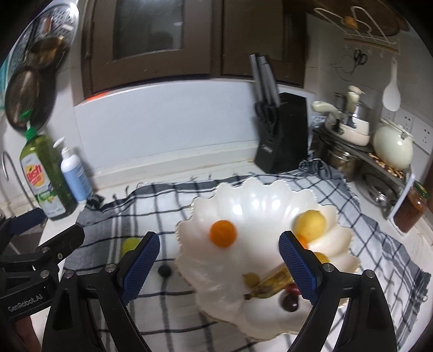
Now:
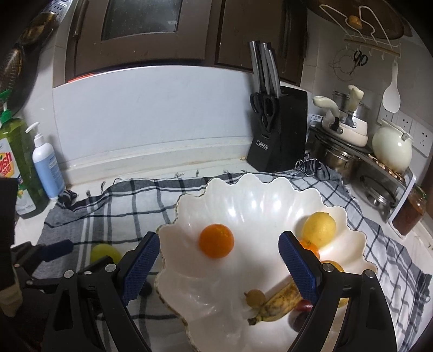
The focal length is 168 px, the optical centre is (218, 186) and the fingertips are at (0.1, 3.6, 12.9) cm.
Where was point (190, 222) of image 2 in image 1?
[202, 218]
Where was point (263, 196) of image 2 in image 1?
[264, 196]
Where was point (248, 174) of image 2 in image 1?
[251, 178]
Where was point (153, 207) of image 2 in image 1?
[172, 207]
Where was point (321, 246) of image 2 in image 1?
[311, 240]
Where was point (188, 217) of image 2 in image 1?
[201, 215]
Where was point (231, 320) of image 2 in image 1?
[231, 295]
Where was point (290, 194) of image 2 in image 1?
[288, 194]
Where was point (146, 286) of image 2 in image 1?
[166, 269]
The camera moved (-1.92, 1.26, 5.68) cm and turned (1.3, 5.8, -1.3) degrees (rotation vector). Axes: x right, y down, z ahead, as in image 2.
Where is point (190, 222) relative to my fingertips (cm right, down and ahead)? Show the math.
Match in image 1: (202, 218)
Lens distortion: small
Corrected for the turn = (202, 218) rotated by (-1.3, -5.8, 1.3) degrees = (184, 222)
Parallax in x = 184 - 190 = -6 px, too small to triangulate
Depth by eye ≈ 21.6 cm
Right of the camera ≈ -3.7 cm
Down from the camera ≈ 4.8 cm
Offset = (right, down, depth) - fingertips = (-3.7, 4.8, 21.6) - (0.1, 3.6, 12.9) = (-3.8, 1.2, 8.7) cm
Is that point where the fingertips would close? no
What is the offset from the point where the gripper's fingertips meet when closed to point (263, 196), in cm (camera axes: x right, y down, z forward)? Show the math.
Match in image 1: (264, 196)
Lens distortion: small
Corrected for the turn = (264, 196) rotated by (-1.3, -5.8, 1.3) degrees = (246, 200)
Parallax in x = 246 - 263 = -17 px
Pixels from centre = 246 - 218 = 28 px
Depth = (focal length · move right - pixels from centre · move ahead) / parallax = (168 · (-1.92) - 28 · 5.68) / (-17) = (-322.56 - 159.04) / (-17) = -481.6 / (-17) = 28.3 cm
Right of the camera ≈ 7.8 cm
Down from the camera ≈ 1.7 cm
Offset = (right, down, depth) - fingertips = (7.8, 1.7, 28.3) - (0.1, 3.6, 12.9) = (7.7, -1.9, 15.4) cm
Is that point where the fingertips would close? no
